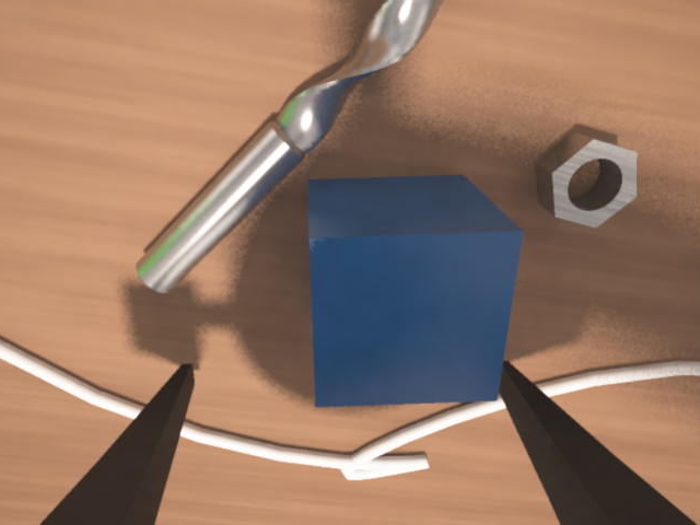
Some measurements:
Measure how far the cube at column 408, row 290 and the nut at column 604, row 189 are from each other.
Somewhere around 6.5 centimetres.

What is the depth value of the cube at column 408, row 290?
The cube at column 408, row 290 sits about 9.9 centimetres away.

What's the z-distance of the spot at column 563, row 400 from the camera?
16.5 centimetres from the camera.

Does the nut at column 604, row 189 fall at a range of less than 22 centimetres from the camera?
Yes

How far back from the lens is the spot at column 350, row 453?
Maybe 16.8 centimetres.

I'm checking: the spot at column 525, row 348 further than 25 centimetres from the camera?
No

